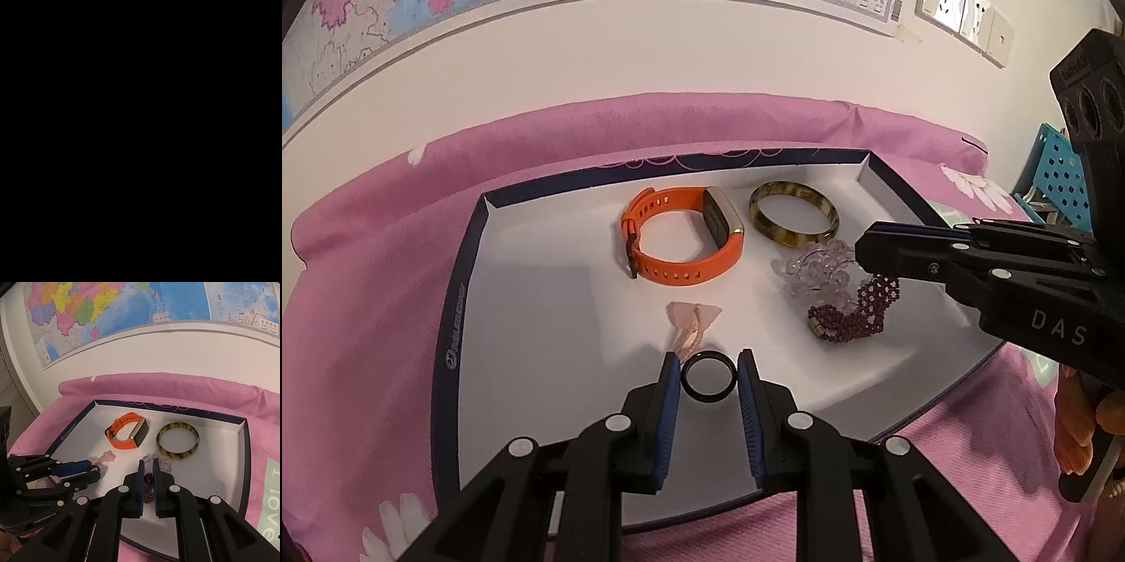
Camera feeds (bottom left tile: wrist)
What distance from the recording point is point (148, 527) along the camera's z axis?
10.8 cm

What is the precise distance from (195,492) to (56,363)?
2.151 feet

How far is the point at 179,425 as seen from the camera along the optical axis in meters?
0.20

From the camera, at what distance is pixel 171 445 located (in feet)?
0.59

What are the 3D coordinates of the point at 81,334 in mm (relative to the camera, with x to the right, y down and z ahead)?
(-174, -260, 299)

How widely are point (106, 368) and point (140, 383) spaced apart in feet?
0.41

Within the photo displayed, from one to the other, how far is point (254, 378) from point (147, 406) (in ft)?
0.70

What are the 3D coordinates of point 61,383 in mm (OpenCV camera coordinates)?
(-360, -182, 509)

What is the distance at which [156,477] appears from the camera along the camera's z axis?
0.286 feet

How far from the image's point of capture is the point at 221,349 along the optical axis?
17.6 cm

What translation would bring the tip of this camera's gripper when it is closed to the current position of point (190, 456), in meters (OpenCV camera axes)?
(0.058, 0.000, 0.034)

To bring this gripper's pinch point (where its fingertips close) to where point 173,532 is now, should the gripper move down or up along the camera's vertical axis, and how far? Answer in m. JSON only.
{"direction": "down", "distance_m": 0.068}

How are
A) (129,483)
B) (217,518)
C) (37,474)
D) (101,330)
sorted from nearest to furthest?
(217,518), (129,483), (37,474), (101,330)

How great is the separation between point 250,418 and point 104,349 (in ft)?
1.19

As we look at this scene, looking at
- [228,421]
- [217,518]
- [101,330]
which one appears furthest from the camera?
[101,330]

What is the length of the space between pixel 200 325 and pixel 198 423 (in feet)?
0.57

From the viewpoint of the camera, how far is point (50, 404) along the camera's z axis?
881 millimetres

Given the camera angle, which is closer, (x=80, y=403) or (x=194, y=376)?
(x=194, y=376)

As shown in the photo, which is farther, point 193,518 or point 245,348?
point 245,348

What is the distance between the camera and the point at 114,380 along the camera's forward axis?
33.9 centimetres

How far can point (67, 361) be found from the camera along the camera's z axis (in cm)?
41.7

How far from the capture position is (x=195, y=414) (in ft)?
0.61

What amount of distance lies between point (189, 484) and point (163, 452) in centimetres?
5.5

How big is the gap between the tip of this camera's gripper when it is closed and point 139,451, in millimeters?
61

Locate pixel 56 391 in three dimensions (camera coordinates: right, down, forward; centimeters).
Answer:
(-48.7, -18.6, 64.7)

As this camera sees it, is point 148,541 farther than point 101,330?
No

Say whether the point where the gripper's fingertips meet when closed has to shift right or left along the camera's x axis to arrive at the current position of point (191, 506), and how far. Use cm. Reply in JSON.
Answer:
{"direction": "right", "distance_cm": 1.7}
